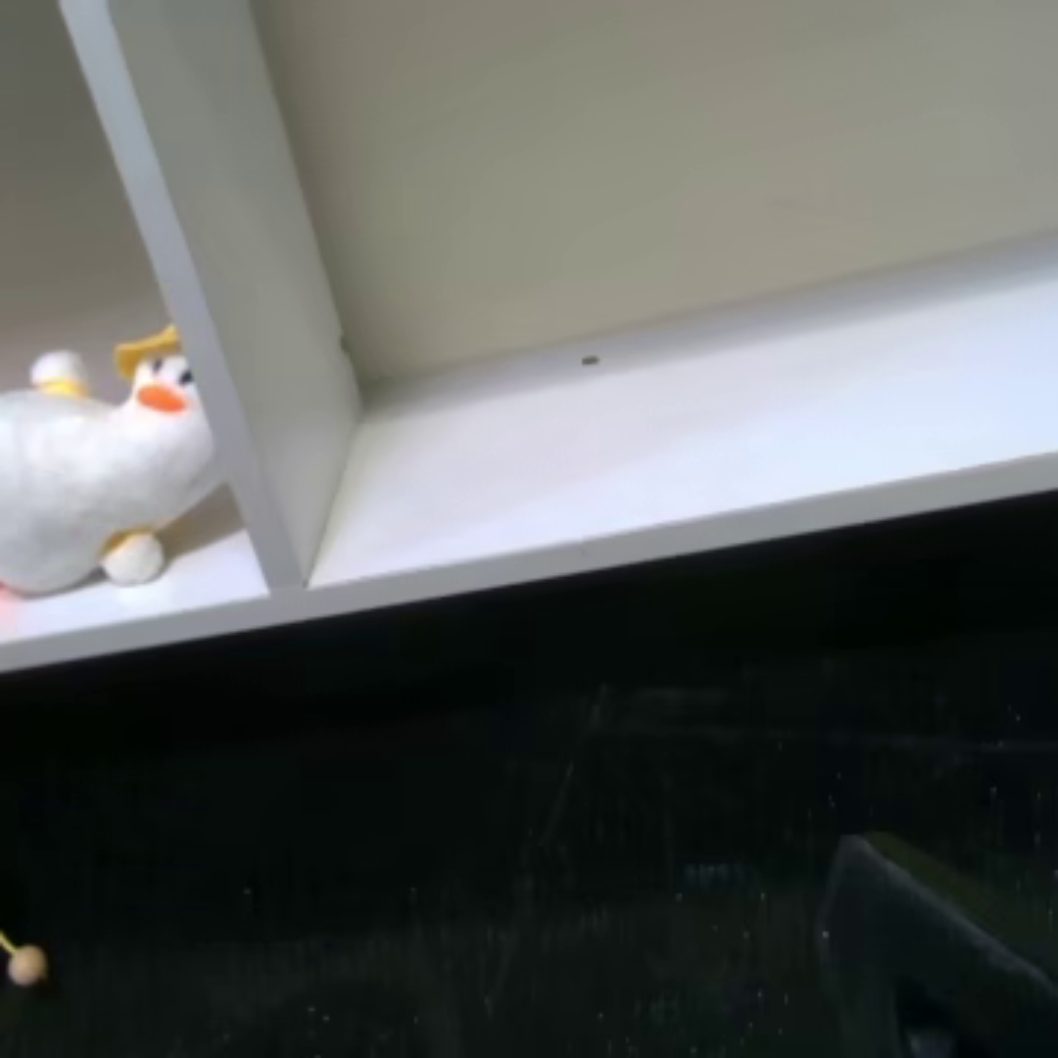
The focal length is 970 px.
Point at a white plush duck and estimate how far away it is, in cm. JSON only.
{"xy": [72, 474], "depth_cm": 34.1}
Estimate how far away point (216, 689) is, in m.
0.447
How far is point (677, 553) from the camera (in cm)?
30.3
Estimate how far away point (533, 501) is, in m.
0.333
